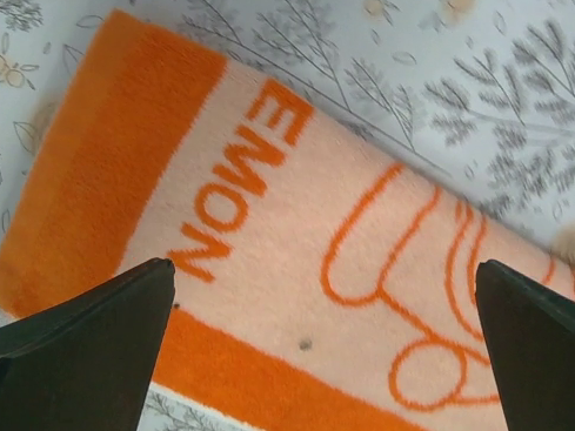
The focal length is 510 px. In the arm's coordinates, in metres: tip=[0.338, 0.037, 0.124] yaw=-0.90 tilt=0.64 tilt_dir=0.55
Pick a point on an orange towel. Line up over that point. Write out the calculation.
Orange towel: at (196, 170)
Where the gripper would land: (308, 193)
Gap right in the image ≈ -0.055 m
Gap up in the image ≈ 0.011 m
Image right, in the arm's axes = (cos(yaw), sin(yaw)) = (cos(-0.90), sin(-0.90)) = (0.622, -0.783)
Image up, in the arm's axes = (-sin(yaw), cos(yaw)) = (0.783, 0.622)
Move = gap right × image right + gap up × image up = -0.055 × (0.622, -0.783) + 0.011 × (0.783, 0.622) = (-0.026, 0.050) m
New position = tip + move = (0.338, 0.037) + (-0.026, 0.050) = (0.312, 0.087) m
Length of the move = √((-0.026)² + 0.050²) = 0.056 m
Lined up before the move (within 0.02 m)? 0.056 ≥ 0.02, so no
